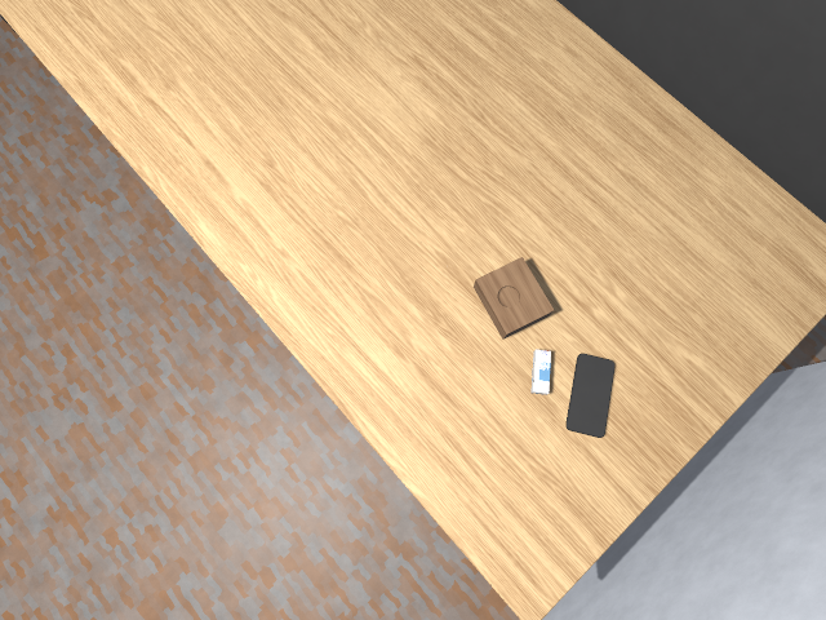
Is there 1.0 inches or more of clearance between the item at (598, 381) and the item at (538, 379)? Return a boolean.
true
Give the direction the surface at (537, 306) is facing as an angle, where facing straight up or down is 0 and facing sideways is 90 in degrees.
~0 deg
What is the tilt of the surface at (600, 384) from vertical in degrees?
~90 deg
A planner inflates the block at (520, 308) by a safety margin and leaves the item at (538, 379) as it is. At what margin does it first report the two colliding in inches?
~1.9 inches
